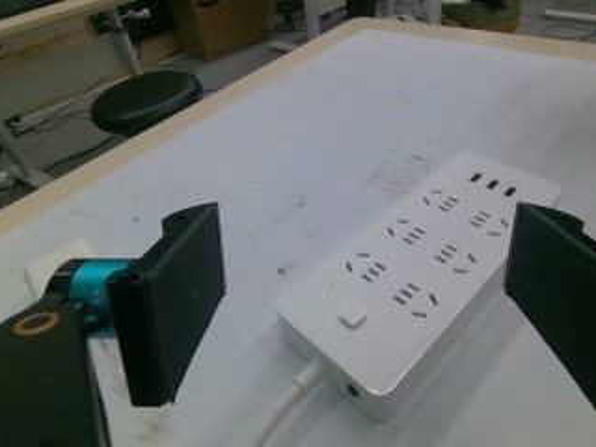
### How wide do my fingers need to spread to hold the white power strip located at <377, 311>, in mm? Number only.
87

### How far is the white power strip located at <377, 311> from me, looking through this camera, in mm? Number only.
232

